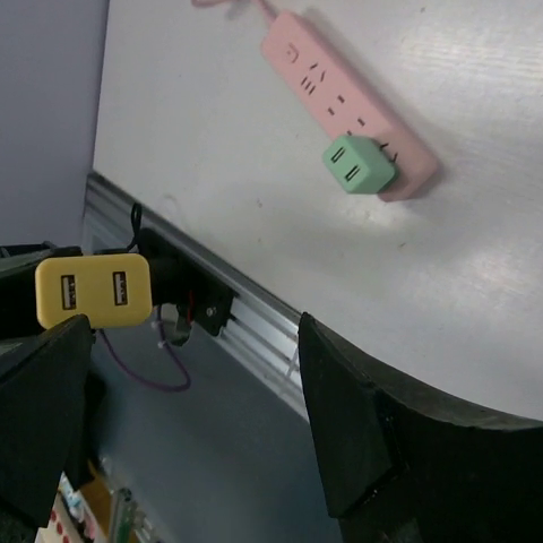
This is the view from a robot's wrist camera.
Q1. A pointer held at the yellow plug @ (93,290) should indicate the pink power strip @ (346,82). Which way in the image does it aim horizontally, right or left?
A1. right

Q2. To shift a zoomed-in viewing window from the yellow plug @ (93,290) over to the pink power strip @ (346,82), would the window move left or right?
A2. right

Q3. To stretch a string straight from the camera to one object, which needs the longer string, the yellow plug @ (93,290) or the green plug @ (359,164)?
A3. the green plug

Q4. If both were identical tools, which would look smaller to this wrist camera, the yellow plug @ (93,290) or the pink power strip @ (346,82)?
A4. the pink power strip

